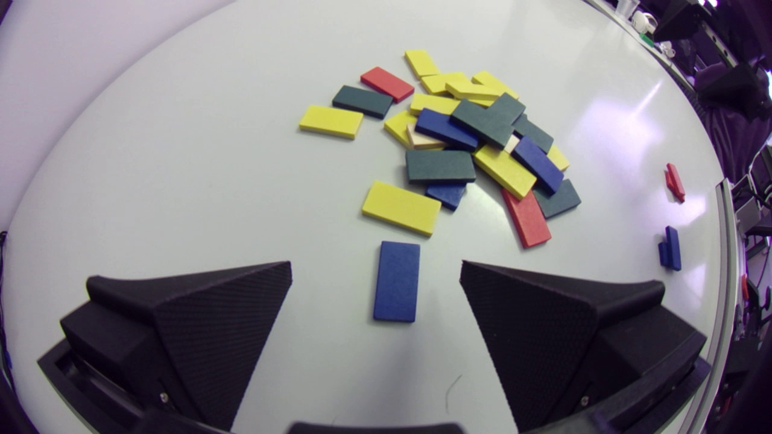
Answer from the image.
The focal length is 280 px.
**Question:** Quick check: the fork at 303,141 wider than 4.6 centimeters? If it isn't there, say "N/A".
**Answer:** N/A

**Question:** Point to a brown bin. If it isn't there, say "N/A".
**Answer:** N/A

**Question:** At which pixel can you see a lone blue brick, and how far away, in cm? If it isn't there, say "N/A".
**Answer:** 397,281, 13.6 centimeters

